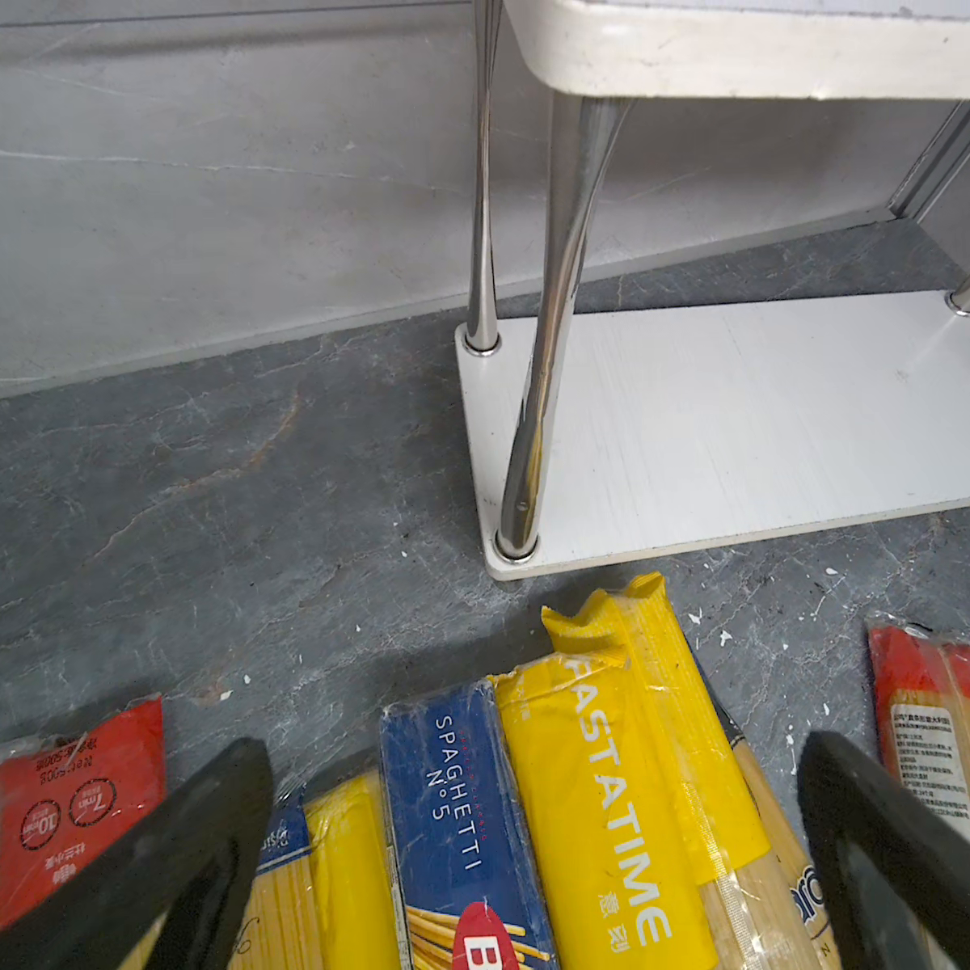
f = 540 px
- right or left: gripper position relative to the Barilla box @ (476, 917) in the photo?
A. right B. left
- A
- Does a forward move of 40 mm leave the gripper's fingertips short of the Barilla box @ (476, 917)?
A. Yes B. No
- A
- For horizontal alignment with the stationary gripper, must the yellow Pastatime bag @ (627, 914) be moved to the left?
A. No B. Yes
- B
